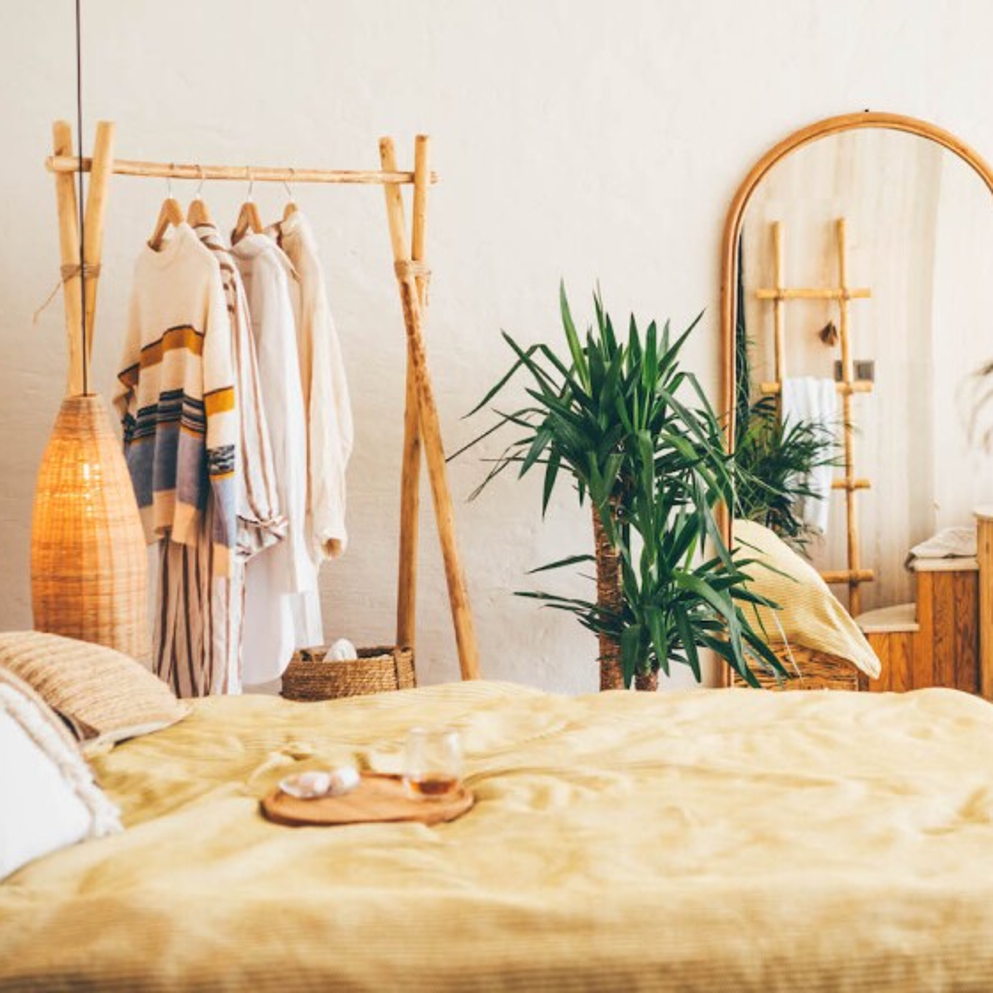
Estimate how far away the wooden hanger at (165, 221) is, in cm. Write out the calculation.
Endpoints: (176, 199), (156, 251)
True size ≈ 13.4 cm
Apparent size = √((176 − 156)² + (251 − 199)²) = 56 px
Focal length ≈ 1350 px
Distance = focal length × true size / apparent size = 1350 × 13.4 / 56 = 323.0 cm
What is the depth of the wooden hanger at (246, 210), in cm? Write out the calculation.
Endpoints: (248, 166), (235, 245)
True size ≈ 19.9 cm
Apparent size = √((248 − 235)² + (245 − 166)²) = 80 px
Distance = focal length × true size / apparent size = 1350 × 19.9 / 80 = 335.8 cm
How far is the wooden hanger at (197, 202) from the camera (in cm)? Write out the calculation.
Endpoints: (191, 164), (200, 226)
True size ≈ 15.6 cm
Apparent size = √((200 − 191)² + (226 − 164)²) = 63 px
Distance = focal length × true size / apparent size = 1350 × 15.6 / 63 = 334.3 cm
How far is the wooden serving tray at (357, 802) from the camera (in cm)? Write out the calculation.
Endpoints: (259, 801), (474, 797)
True size ≈ 32.0 cm
Apparent size = √((474 − 259)² + (801 − 797)²) = 215 px
Distance = focal length × true size / apparent size = 1350 × 32.0 / 215 = 200.9 cm
